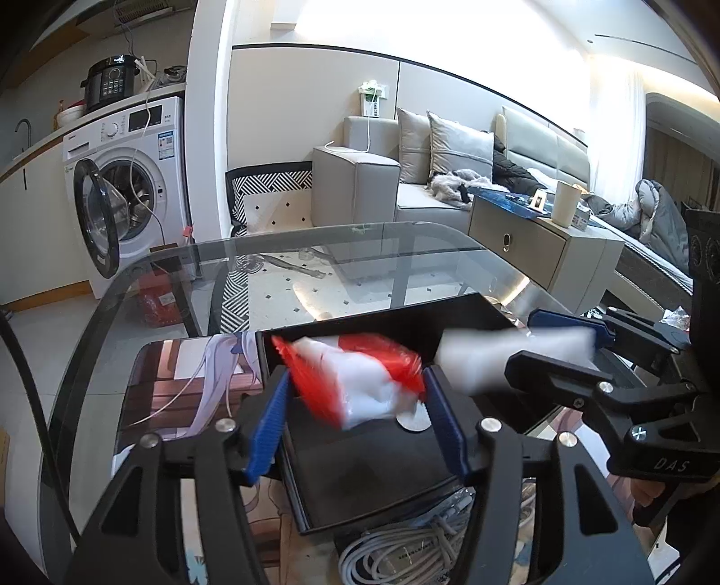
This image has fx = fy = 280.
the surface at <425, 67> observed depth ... 132.1 centimetres.
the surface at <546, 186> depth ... 149.3 centimetres.
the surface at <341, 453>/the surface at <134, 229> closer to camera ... The surface at <341, 453>.
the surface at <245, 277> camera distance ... 37.7 centimetres.
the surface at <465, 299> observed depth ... 21.2 centimetres.
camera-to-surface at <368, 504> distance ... 13.9 centimetres.
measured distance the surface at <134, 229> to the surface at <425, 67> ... 192.7 centimetres.
